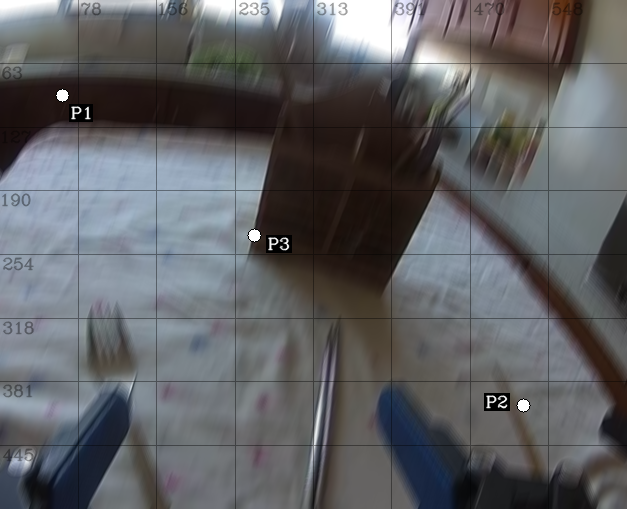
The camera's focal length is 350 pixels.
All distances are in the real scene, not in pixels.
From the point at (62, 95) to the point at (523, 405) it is one hundred forty-six centimetres.
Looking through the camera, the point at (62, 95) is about ninety-four centimetres away.
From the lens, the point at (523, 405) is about twenty-eight centimetres away.
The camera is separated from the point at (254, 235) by thirty-three centimetres.
